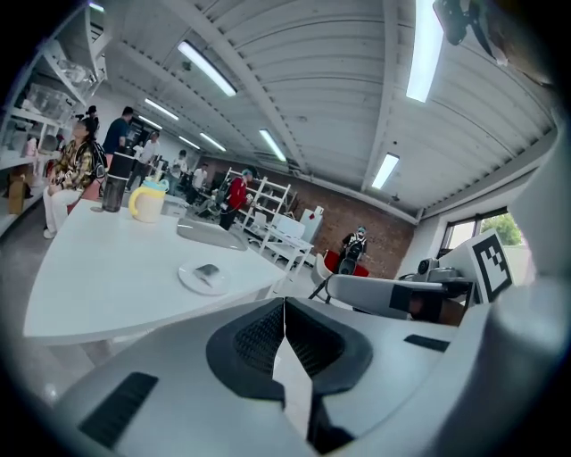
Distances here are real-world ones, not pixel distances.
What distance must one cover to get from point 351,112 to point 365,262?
11.866 ft

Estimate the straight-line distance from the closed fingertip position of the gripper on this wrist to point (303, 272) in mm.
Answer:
3262

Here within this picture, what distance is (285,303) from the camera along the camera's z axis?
0.100 m

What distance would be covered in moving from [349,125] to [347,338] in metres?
2.753

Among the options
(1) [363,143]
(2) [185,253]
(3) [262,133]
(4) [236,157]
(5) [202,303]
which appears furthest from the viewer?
(4) [236,157]

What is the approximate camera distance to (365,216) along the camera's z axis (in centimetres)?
361.7

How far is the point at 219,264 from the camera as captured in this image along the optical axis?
1.486ft

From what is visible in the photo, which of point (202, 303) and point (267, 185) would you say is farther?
point (267, 185)

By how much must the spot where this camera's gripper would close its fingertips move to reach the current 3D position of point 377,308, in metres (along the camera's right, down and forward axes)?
(0.072, 0.015, -0.017)

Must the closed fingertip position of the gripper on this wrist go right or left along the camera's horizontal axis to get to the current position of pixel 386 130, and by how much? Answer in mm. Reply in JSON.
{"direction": "right", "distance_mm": 1555}

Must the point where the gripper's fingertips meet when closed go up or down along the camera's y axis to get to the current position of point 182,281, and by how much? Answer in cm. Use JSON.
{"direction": "down", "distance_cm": 8.0}

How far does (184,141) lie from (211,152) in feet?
4.267

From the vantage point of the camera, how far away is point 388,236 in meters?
3.332

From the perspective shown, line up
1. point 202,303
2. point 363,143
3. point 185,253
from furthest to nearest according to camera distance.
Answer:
1. point 363,143
2. point 185,253
3. point 202,303

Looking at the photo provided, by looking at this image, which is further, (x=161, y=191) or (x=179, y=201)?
(x=179, y=201)

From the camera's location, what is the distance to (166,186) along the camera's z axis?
0.446 metres

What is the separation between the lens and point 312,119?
6.856ft

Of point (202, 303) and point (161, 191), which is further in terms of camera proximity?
point (161, 191)

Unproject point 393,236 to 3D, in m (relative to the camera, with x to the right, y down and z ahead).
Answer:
(3.106, 0.210, 3.282)

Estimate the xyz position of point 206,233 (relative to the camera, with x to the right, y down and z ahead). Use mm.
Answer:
(-420, 25, 664)

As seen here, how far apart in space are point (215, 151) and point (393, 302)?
20.914ft

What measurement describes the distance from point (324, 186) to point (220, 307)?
13.895 ft

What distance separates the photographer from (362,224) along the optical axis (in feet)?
11.913

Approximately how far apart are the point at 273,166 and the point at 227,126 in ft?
6.438

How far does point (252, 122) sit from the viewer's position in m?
2.831

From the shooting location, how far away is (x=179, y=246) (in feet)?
1.370

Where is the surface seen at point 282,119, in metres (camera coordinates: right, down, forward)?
(-0.056, -2.332, 2.405)
